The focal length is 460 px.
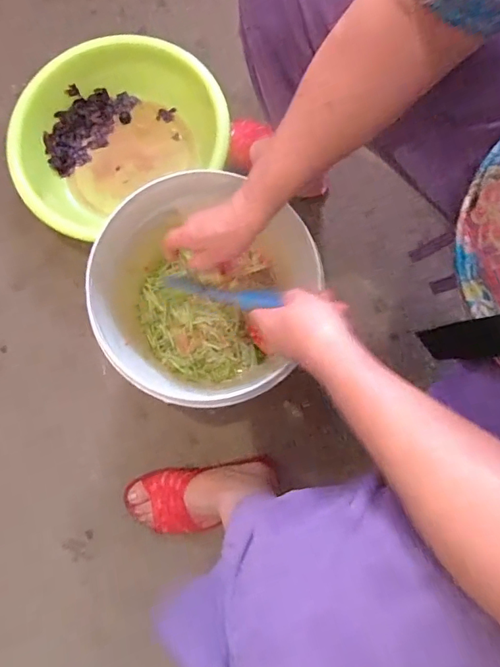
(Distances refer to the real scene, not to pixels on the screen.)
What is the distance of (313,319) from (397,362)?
383 millimetres

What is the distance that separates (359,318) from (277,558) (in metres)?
0.462

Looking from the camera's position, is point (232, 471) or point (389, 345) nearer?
point (232, 471)

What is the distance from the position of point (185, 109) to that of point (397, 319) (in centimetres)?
50.0

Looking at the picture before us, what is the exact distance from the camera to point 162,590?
70.1 cm

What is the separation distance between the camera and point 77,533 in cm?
70.7

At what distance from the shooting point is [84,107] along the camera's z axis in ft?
2.425

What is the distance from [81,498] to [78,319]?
0.908 feet

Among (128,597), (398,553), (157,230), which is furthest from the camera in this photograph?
(157,230)

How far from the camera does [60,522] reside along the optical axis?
71.2 cm

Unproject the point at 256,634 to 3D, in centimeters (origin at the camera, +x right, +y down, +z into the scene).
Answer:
(0.2, 18.4, 31.3)

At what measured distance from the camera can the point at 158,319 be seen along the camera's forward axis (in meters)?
0.679

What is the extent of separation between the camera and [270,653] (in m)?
0.299

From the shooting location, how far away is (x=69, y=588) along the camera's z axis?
69.2 cm

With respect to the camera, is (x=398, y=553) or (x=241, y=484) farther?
(x=241, y=484)

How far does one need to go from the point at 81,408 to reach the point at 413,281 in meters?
0.571

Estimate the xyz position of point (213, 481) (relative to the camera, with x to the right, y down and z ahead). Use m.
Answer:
(-0.051, 0.192, 0.635)

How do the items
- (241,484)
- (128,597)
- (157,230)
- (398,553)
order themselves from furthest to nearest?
(157,230) → (128,597) → (241,484) → (398,553)

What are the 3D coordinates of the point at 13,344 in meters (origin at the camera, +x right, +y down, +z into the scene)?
(-0.392, 0.017, 0.735)

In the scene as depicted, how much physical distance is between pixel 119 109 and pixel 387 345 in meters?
0.605

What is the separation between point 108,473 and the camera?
0.730m

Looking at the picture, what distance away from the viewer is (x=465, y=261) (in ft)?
1.290

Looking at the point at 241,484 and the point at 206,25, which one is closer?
the point at 241,484
